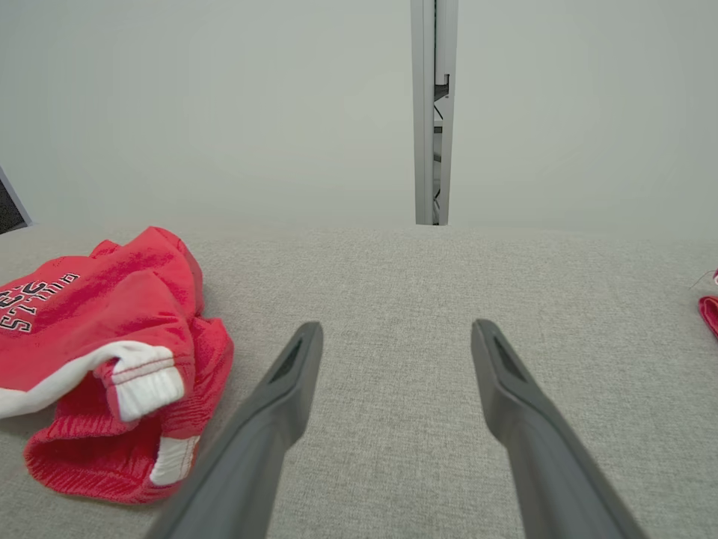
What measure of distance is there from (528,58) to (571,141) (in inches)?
5.93

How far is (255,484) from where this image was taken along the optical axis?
0.207 feet

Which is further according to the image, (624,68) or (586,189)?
(586,189)

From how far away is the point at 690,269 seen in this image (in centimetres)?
30.8

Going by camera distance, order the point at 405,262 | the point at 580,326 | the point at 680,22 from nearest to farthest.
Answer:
the point at 580,326, the point at 405,262, the point at 680,22

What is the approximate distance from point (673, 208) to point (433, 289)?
1.930ft

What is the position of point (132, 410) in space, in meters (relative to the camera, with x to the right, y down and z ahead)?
(-0.080, 0.050, 0.132)

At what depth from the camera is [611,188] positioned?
61.9 centimetres

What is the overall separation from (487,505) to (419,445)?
4.1 centimetres

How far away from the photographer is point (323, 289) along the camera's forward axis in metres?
0.310

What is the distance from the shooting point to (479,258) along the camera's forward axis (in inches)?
13.63

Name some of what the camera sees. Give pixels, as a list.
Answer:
- garment (78, 337)

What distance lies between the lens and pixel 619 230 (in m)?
0.643

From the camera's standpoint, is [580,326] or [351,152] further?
[351,152]

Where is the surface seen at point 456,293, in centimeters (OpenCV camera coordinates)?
(7.8, 1.9, 29.1)

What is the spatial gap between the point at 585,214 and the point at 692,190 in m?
0.169

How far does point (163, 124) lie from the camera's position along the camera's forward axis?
0.766 metres

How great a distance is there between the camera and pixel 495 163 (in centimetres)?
66.0
